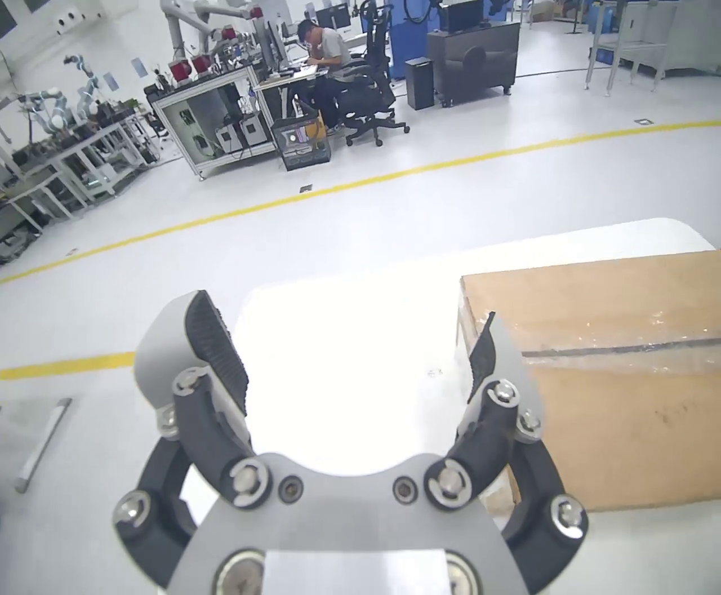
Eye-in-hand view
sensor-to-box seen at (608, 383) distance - 0.2m
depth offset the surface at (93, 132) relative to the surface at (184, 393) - 3.4m
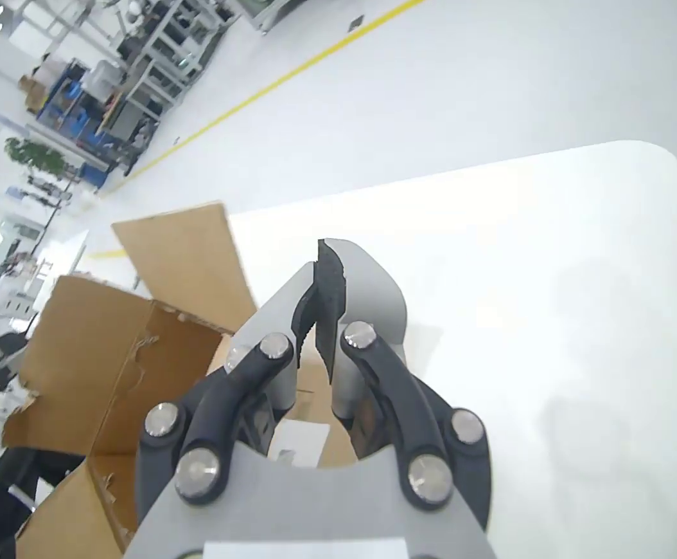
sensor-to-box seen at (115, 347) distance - 0.4m
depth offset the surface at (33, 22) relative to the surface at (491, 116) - 2.6m
